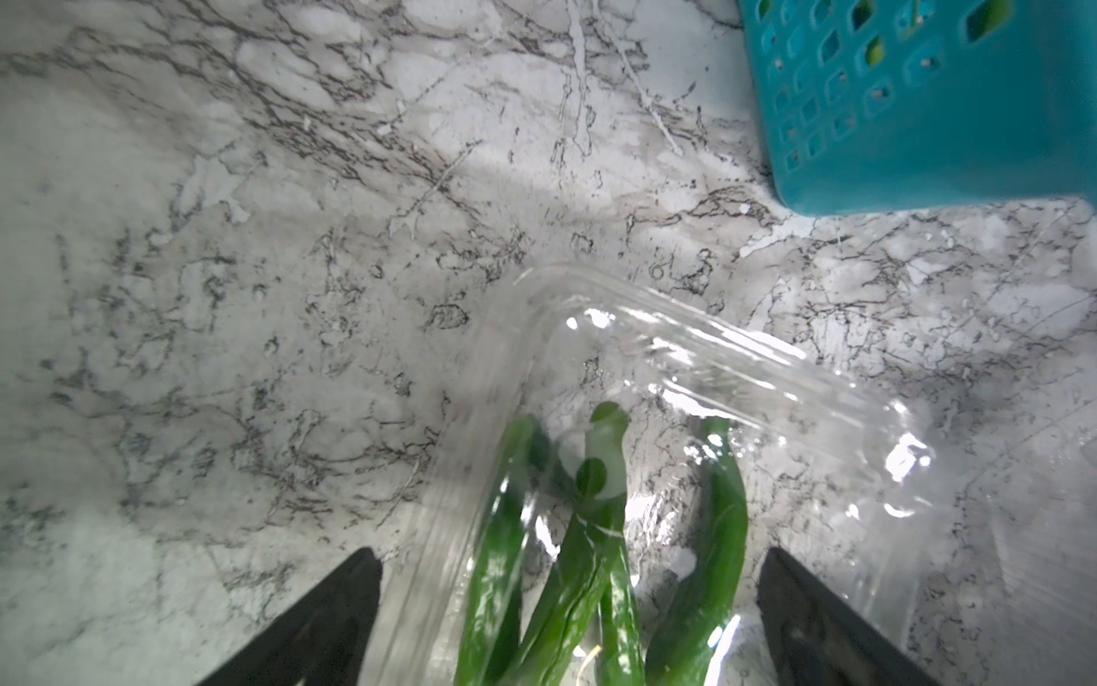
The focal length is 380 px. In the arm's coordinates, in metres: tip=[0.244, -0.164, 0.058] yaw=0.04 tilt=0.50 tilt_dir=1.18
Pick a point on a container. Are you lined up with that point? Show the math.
Container: at (584, 339)
Spot straight below the gripper: (529, 490)
Offset right in the image ~ 0.022 m
Offset up in the image ~ 0.052 m
Image right, in the arm's axes = (cos(yaw), sin(yaw)) = (cos(0.04), sin(0.04)) = (0.999, 0.040)
Image up, in the arm's axes = (-sin(yaw), cos(yaw)) = (-0.040, 0.999)
Move = offset right * image right + offset up * image up = 0.022 * (0.999, 0.040) + 0.052 * (-0.040, 0.999) = (0.020, 0.053) m
Target = tip + move = (0.244, -0.164) + (0.020, 0.053) = (0.264, -0.111) m
Length of the move = sqrt(0.020**2 + 0.053**2) = 0.057 m
Lined up (within 0.02 m)? 0.057 >= 0.02, so no
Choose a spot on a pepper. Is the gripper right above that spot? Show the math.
Pepper: at (703, 606)
Spot straight below the gripper: (529, 490)
Offset right in the image ~ 0.061 m
Offset up in the image ~ -0.039 m
Image right, in the arm's axes = (cos(yaw), sin(yaw)) = (cos(0.04), sin(0.04)) = (0.999, 0.040)
Image up, in the arm's axes = (-sin(yaw), cos(yaw)) = (-0.040, 0.999)
Move = offset right * image right + offset up * image up = 0.061 * (0.999, 0.040) + (-0.039) * (-0.040, 0.999) = (0.062, -0.037) m
Target = tip + move = (0.244, -0.164) + (0.062, -0.037) = (0.306, -0.201) m
Length of the move = sqrt(0.062**2 + (-0.037)**2) = 0.072 m
Lined up (within 0.02 m)? 0.072 >= 0.02, so no
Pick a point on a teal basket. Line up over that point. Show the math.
Teal basket: at (923, 103)
Spot straight below the gripper: (529, 490)
Offset right in the image ~ 0.090 m
Offset up in the image ~ 0.107 m
Image right, in the arm's axes = (cos(yaw), sin(yaw)) = (cos(0.04), sin(0.04)) = (0.999, 0.040)
Image up, in the arm's axes = (-sin(yaw), cos(yaw)) = (-0.040, 0.999)
Move = offset right * image right + offset up * image up = 0.090 * (0.999, 0.040) + 0.107 * (-0.040, 0.999) = (0.086, 0.110) m
Target = tip + move = (0.244, -0.164) + (0.086, 0.110) = (0.330, -0.054) m
Length of the move = sqrt(0.086**2 + 0.110**2) = 0.140 m
Lined up to begin with (within 0.02 m)? 0.140 >= 0.02, so no
